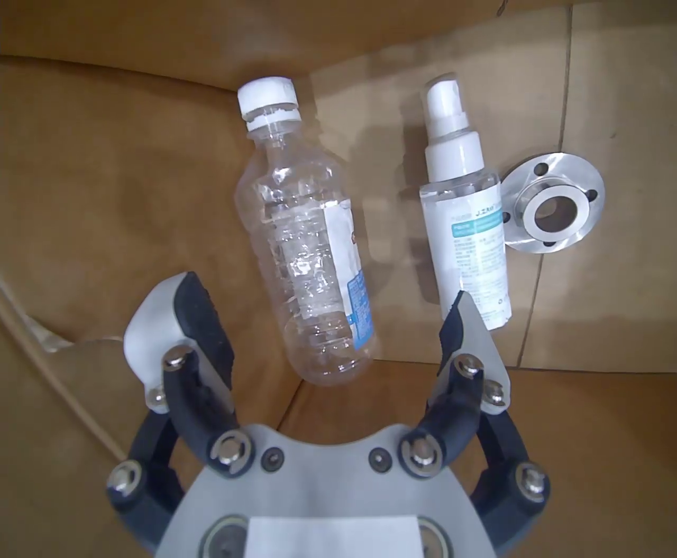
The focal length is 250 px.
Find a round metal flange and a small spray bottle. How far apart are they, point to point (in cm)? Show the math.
Round metal flange: pixel (553, 196), depth: about 14.9 cm
Small spray bottle: pixel (461, 196), depth: about 13.7 cm
Gap across the image: about 6.6 cm
Depth gap = 14.9 - 13.7 = 1.2 cm
Straight-line distance = sqrt(gap across the image^2 + depth gap^2) = sqrt(6.6^2 + 1.2^2) = 6.7 cm
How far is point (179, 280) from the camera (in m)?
0.10
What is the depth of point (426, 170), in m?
0.17
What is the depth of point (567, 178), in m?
0.15
